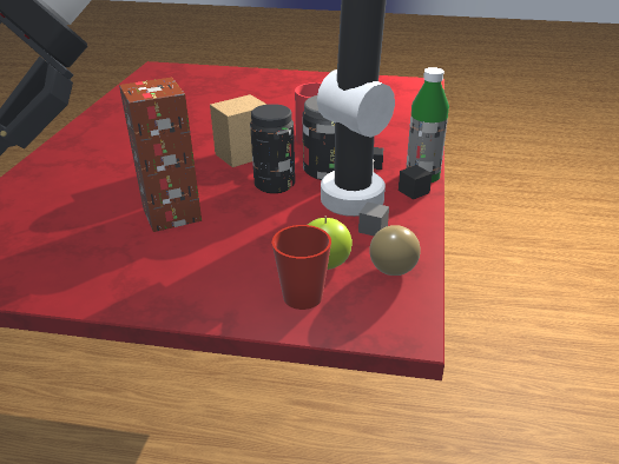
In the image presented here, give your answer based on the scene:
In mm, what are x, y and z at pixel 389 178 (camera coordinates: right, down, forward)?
(137, -92, 1027)

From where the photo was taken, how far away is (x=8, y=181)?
1.03 meters

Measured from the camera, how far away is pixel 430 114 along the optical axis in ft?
3.10

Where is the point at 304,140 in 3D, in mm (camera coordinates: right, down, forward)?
(-7, -152, 1003)

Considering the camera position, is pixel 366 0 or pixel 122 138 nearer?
pixel 366 0

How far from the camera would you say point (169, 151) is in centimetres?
84.0

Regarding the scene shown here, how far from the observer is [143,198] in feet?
2.98

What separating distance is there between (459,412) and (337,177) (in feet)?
3.09

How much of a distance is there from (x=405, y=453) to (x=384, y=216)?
0.85 metres

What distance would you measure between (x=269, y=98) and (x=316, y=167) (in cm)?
39.3

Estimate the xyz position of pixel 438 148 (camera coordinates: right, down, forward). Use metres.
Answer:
(0.210, -0.136, 0.980)

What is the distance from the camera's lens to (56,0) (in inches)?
20.58

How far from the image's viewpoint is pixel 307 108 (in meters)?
0.97

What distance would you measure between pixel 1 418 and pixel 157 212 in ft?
3.49

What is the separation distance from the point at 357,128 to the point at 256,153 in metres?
0.19

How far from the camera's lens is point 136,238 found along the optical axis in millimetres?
882

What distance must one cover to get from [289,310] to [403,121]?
0.62 meters

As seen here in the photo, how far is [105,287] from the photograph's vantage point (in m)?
0.79

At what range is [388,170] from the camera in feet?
3.45
